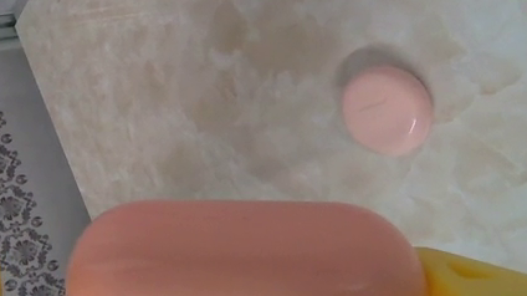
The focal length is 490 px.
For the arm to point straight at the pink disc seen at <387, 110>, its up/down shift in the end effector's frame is 0.049 m down.
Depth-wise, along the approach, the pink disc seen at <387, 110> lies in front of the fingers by 0.155 m.
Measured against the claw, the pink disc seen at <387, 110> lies right.
